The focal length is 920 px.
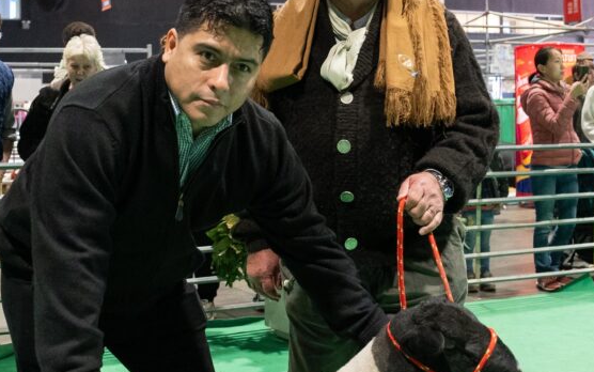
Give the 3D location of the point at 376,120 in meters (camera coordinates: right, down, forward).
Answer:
(0.20, -0.16, 2.29)

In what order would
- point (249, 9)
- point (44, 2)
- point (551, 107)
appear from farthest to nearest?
1. point (44, 2)
2. point (551, 107)
3. point (249, 9)

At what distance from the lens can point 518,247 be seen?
31.0 ft

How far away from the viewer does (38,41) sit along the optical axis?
18386mm

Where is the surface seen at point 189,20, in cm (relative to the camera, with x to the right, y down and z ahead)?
(-19, -30, 167)

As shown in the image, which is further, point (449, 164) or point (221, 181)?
point (449, 164)

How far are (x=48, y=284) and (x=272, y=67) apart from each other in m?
1.00

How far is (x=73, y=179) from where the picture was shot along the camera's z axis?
1594mm

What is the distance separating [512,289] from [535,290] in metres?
0.18

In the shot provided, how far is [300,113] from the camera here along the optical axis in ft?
7.79

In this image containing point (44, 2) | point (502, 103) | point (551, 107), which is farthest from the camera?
point (44, 2)

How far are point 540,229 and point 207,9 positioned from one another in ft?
19.1

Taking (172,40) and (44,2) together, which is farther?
(44,2)

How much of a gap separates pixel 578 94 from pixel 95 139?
591 centimetres

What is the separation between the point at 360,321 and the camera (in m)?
1.99

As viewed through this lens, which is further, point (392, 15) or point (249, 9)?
point (392, 15)

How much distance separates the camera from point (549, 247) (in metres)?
6.54

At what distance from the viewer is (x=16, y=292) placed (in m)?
1.86

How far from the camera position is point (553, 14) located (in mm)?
24183

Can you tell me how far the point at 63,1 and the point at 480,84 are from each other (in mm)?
17158

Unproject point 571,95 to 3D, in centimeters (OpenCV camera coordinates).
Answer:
(200, -66, 674)

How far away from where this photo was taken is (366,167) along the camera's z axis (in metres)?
2.29

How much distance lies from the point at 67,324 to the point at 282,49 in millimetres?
1068
